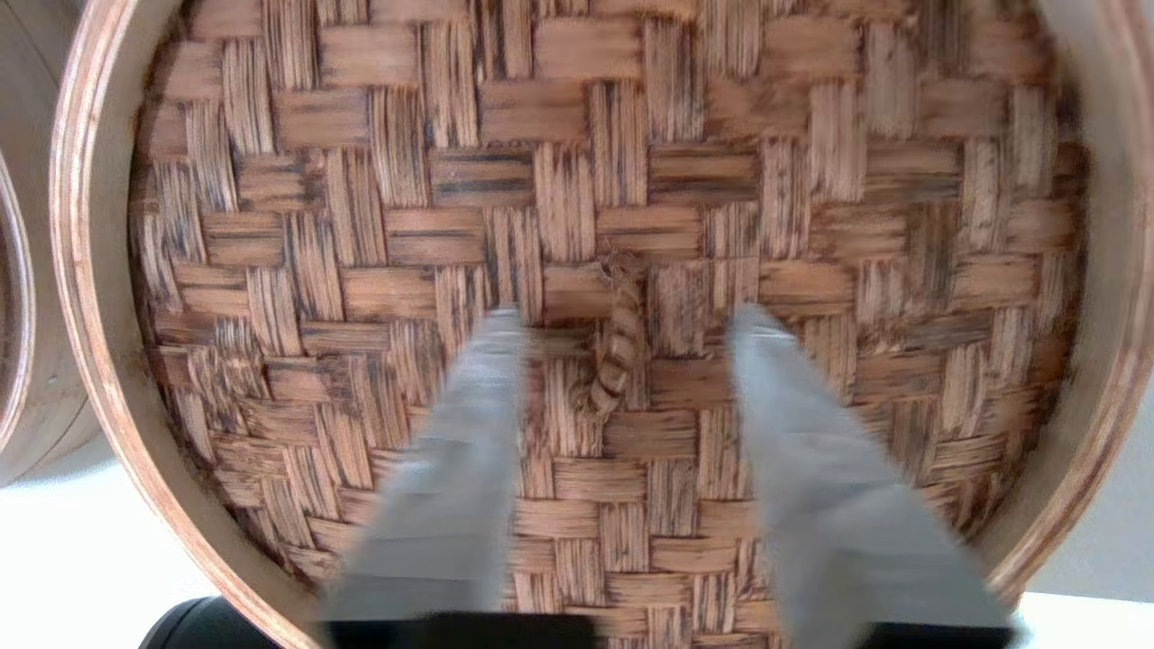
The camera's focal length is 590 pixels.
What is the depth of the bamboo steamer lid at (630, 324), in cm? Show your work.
Physical span ≈ 27.3 cm
Endpoints: (70, 324), (1078, 324)
Span in the image = 1078 − 70 = 1008 px
Distance = focal length × physical span / span in the image = 590 × 27.3 / 1008 = 16.0 cm
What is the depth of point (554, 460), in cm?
16.7
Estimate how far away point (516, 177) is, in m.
0.148
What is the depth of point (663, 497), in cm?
16.9
